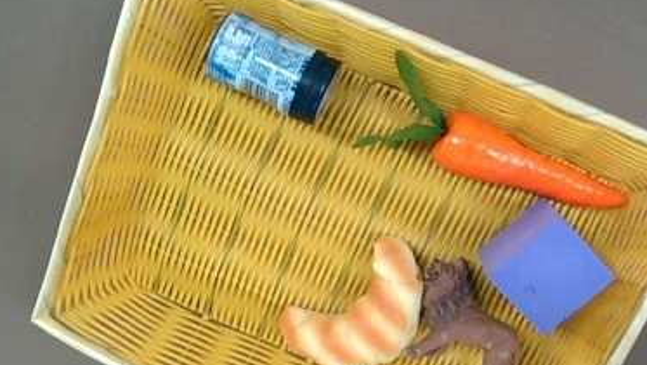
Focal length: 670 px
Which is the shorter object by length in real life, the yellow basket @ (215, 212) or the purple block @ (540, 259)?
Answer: the purple block
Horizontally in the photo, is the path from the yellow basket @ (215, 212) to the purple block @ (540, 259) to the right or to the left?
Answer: right
